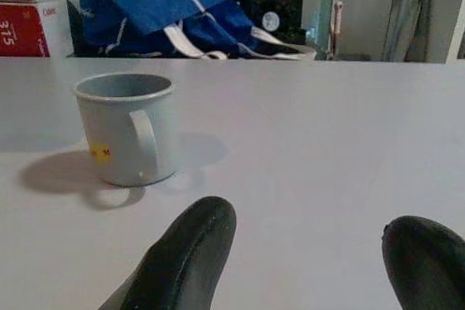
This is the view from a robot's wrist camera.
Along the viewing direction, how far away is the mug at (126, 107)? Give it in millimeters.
285 mm

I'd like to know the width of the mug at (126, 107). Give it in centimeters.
7.0 cm

